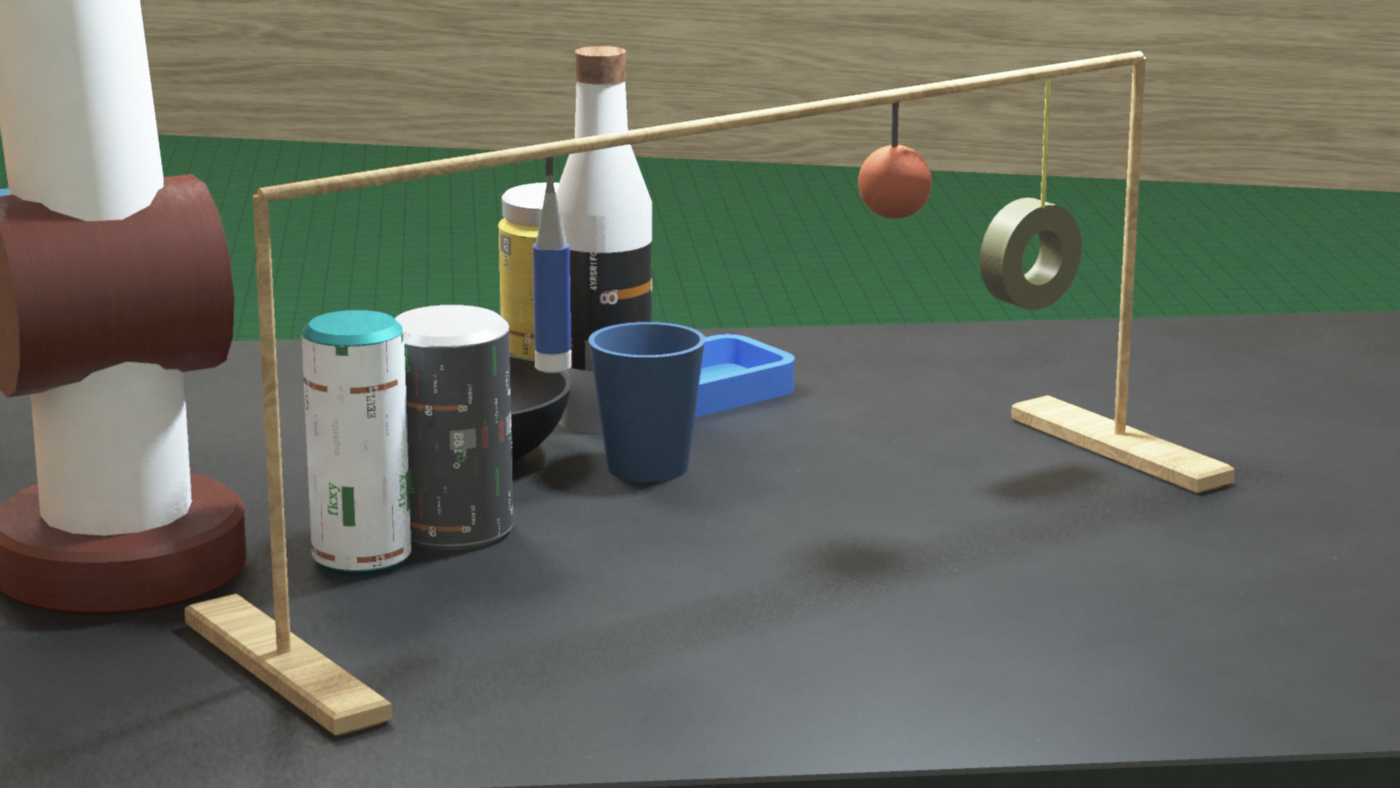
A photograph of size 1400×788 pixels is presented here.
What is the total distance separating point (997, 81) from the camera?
1501 millimetres

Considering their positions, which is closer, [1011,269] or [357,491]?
[357,491]

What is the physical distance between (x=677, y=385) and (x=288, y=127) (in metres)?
3.943

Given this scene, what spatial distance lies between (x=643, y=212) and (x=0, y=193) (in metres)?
1.933

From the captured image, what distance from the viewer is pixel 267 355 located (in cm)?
128.0

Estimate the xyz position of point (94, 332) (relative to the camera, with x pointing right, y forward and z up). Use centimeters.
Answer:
(-30.3, 136.6, 3.1)

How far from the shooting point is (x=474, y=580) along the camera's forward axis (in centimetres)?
144.8

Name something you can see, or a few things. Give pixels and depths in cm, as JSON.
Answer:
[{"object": "cup", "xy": [647, 397], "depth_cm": 156.7}]

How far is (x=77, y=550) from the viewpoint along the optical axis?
4.571 feet

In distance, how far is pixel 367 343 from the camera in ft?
4.629

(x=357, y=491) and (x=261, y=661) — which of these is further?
(x=357, y=491)

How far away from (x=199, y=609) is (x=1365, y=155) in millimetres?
3961

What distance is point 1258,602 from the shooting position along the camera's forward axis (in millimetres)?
1421

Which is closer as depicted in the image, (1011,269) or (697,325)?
(1011,269)

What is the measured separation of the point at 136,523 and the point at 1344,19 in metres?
3.892

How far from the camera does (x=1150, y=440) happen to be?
1.625 metres

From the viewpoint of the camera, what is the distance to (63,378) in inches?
54.32

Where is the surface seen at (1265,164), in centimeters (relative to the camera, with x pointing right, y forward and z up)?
(104.7, 505.4, 42.5)
